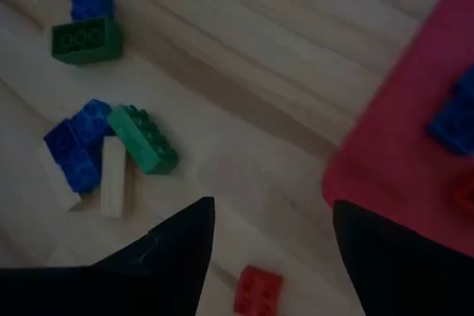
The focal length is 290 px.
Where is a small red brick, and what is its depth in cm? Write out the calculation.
Pixel: (258, 290)
Endpoints: (236, 289), (279, 296)
Apparent size = sqrt((279 - 236)^2 + (296 - 289)^2) = 44 px
Real size: about 3.3 cm
Depth = focal length * real size / apparent size = 290 * 3.3 / 44 = 21.8 cm
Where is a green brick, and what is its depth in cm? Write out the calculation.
Pixel: (141, 139)
Endpoints: (118, 106), (168, 173)
Apparent size = sqrt((168 - 118)^2 + (173 - 106)^2) = 84 px
Real size: about 7.0 cm
Depth = focal length * real size / apparent size = 290 * 7.0 / 84 = 24.2 cm
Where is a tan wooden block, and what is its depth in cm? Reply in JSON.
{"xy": [112, 175], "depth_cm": 25.9}
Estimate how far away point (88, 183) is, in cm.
26.1
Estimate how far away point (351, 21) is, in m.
0.231
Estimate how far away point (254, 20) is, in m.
0.252
